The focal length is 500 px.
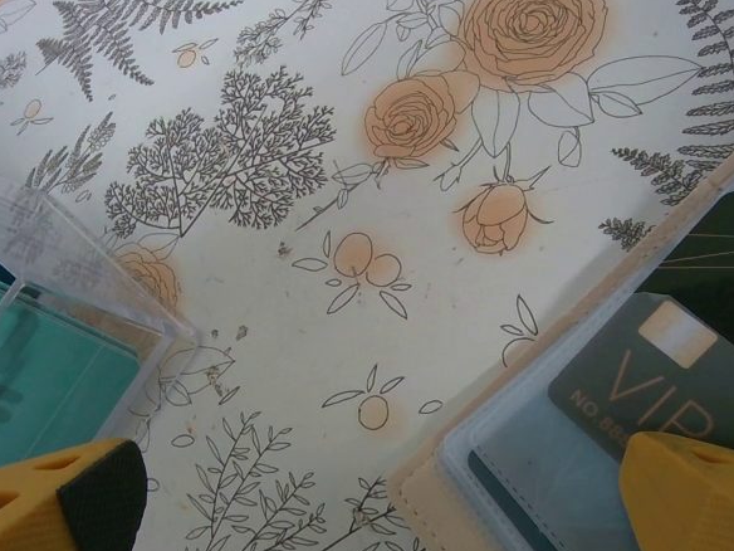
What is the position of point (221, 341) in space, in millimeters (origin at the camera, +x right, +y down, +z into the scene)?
(-42, 19, 144)

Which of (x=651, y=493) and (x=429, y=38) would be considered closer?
(x=651, y=493)

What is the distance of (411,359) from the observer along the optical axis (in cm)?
12.5

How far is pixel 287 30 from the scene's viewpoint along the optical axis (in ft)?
0.540

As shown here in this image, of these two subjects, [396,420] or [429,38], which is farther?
[429,38]

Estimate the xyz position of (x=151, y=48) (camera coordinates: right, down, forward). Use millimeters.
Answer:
(-81, -85, 184)

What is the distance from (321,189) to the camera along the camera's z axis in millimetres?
146

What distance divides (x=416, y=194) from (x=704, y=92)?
0.073 metres

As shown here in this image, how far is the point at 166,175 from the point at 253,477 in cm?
10.1

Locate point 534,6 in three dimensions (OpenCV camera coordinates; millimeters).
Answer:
(47, -75, 137)

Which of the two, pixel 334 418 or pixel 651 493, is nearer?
pixel 651 493

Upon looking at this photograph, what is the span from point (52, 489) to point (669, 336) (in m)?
0.108

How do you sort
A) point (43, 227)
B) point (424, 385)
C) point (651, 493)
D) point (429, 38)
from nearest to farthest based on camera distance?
1. point (651, 493)
2. point (424, 385)
3. point (429, 38)
4. point (43, 227)

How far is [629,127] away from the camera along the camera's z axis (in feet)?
0.397

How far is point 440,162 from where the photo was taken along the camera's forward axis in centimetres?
13.5

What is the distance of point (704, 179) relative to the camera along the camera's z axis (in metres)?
0.113

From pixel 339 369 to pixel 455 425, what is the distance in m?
0.033

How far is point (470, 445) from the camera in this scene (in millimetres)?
109

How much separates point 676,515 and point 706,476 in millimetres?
10

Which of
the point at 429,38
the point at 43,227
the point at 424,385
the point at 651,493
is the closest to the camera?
the point at 651,493

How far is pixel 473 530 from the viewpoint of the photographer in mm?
106

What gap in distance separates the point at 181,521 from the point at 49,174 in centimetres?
13.6

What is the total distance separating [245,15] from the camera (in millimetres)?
173
